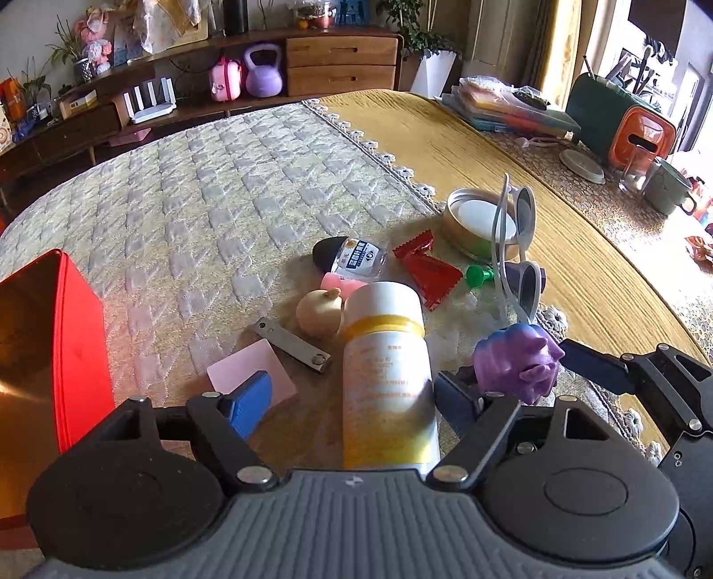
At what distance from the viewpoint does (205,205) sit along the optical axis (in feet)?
0.947

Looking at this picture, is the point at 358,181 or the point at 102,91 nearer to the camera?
the point at 358,181

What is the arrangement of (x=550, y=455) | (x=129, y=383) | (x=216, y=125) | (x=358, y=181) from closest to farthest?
(x=550, y=455) < (x=129, y=383) < (x=358, y=181) < (x=216, y=125)

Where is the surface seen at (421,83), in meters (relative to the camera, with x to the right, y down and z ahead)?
(0.330, -1.024, 1.340)

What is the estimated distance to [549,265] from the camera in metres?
0.258

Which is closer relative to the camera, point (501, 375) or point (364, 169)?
point (501, 375)

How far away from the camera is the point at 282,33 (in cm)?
112.4

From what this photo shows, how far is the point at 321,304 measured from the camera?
0.193m

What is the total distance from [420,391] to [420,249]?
11.6 cm

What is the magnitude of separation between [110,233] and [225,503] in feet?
1.062

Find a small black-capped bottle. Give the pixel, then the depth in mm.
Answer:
(351,258), 228 mm

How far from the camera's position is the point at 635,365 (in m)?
0.124

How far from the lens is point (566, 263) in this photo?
0.262 m

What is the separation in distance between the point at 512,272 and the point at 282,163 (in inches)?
10.02

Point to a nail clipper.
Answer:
(292, 345)

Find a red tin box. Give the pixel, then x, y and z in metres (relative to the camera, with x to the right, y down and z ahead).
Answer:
[80,348], at (-0.164, 0.031, 0.150)

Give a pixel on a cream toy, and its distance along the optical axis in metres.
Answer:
[319, 311], 0.192 metres

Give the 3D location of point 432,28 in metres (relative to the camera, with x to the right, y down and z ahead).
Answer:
(0.389, -1.320, 1.212)

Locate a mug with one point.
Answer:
(666, 187)

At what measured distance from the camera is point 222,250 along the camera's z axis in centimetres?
25.2

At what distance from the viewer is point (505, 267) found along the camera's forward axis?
22.2 cm

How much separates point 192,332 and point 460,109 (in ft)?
1.604

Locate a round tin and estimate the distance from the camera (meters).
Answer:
(472,222), 0.247 meters
